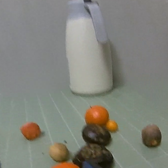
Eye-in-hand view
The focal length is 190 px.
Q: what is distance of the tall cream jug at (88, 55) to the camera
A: Maybe 49.4 centimeters.
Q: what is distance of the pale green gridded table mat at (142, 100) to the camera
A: Maybe 46.7 centimeters.
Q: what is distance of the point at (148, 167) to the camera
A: Maybe 21.6 centimeters.
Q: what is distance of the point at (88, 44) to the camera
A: Maybe 48.7 centimeters.
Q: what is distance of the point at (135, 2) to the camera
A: Maybe 65.4 centimeters.
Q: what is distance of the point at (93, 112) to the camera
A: Maybe 31.5 centimeters.
